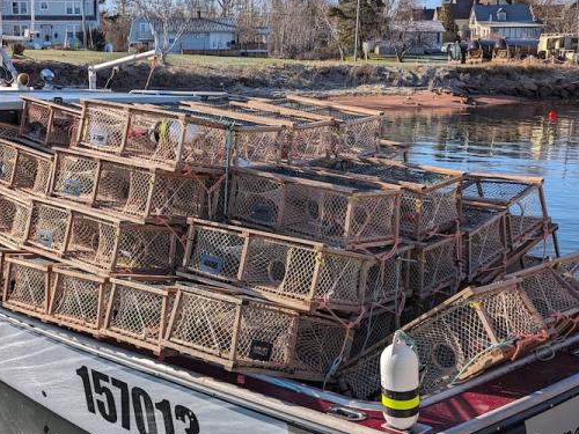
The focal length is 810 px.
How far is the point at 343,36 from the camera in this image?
66556mm

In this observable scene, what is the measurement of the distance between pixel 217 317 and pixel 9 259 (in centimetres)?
224

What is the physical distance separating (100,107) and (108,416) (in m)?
2.68

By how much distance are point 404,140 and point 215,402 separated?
2536 cm

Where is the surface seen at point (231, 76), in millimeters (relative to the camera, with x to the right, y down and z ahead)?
(-3454, -8224, 47886)

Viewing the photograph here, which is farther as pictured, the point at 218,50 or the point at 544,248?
the point at 218,50

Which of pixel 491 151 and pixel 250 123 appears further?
pixel 491 151

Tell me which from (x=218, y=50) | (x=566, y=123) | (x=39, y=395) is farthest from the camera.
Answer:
(x=218, y=50)

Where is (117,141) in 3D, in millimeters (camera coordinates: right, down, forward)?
(-1516, -664, 7103)

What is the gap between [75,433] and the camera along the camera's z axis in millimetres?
7179

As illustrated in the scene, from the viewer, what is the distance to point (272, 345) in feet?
18.8

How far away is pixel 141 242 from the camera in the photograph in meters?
6.54

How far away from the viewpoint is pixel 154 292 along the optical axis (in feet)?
19.8

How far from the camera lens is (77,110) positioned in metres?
7.82

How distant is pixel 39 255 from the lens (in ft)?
22.9

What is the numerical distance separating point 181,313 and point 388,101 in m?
41.9

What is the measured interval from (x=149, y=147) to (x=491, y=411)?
3572 mm

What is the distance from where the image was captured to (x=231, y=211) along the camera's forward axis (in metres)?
6.75

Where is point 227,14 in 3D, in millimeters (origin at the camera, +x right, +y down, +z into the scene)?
(-5981, -19439, 78347)

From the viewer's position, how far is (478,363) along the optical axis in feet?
18.2

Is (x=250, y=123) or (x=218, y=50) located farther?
(x=218, y=50)

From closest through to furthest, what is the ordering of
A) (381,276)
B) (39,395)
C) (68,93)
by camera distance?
(381,276), (39,395), (68,93)

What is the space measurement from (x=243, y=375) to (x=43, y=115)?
419 cm
